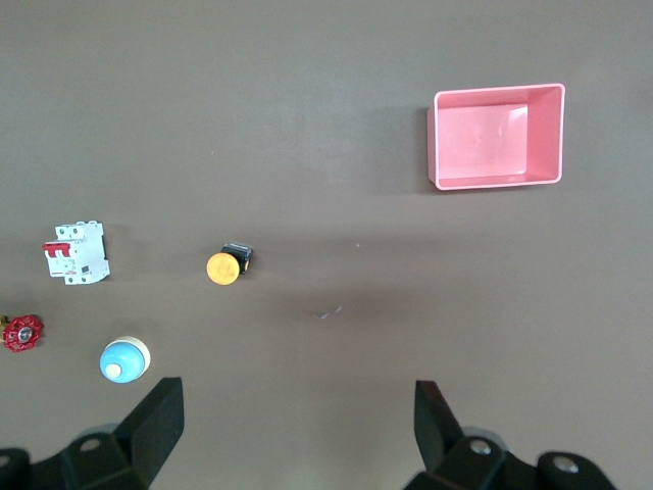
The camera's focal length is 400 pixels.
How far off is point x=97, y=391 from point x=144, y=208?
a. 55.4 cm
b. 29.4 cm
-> b
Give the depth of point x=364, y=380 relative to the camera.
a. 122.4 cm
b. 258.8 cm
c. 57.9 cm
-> c
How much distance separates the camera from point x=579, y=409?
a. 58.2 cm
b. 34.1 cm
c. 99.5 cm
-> a
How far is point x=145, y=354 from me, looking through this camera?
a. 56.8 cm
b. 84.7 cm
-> a
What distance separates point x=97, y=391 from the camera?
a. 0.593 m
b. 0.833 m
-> a
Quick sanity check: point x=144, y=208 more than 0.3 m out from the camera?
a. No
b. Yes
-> b
